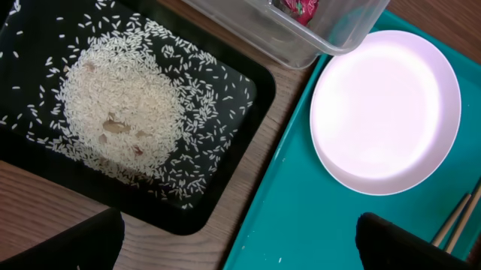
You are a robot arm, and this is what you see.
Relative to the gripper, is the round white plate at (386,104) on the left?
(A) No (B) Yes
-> A
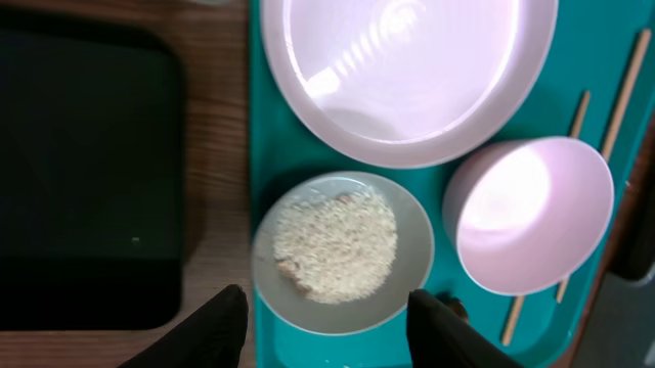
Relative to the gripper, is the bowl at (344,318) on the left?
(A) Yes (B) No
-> B
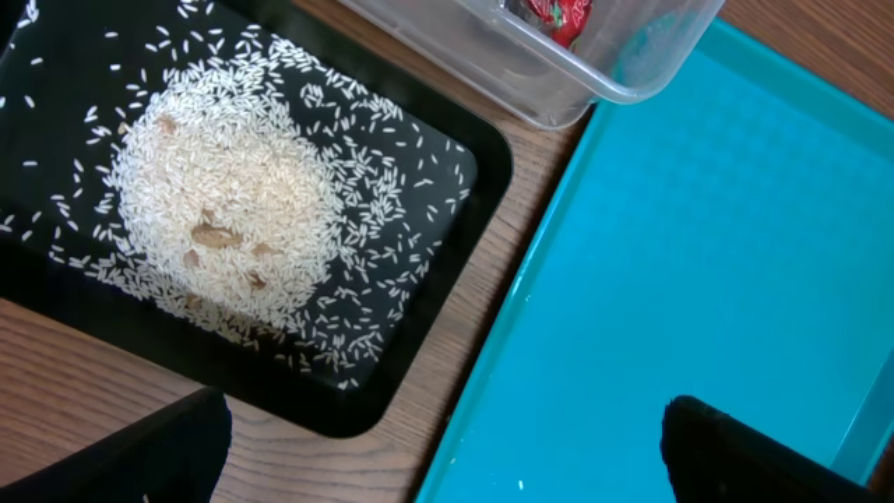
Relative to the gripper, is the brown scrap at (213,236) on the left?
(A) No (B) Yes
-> B
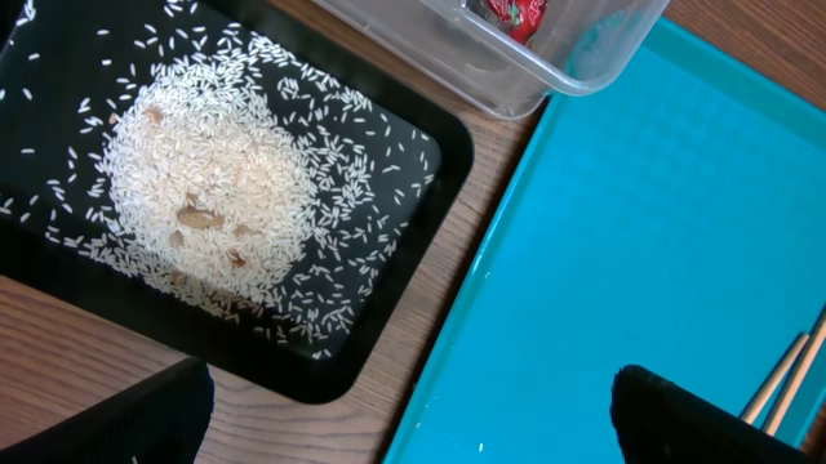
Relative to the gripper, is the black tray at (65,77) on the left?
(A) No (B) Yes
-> B
